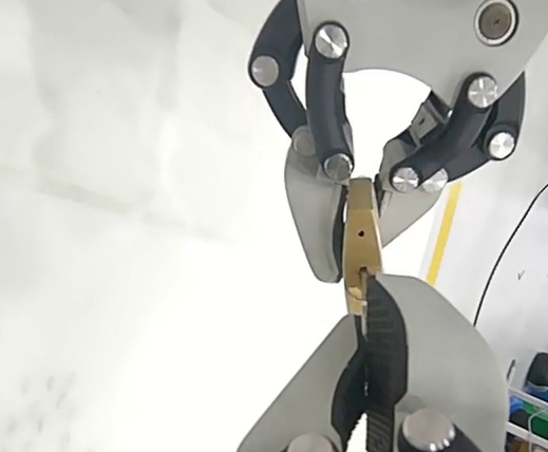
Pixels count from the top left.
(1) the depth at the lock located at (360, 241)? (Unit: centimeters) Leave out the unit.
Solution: 15.2
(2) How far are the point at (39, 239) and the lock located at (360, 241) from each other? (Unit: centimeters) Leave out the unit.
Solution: 16.0
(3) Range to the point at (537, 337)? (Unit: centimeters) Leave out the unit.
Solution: 371.2
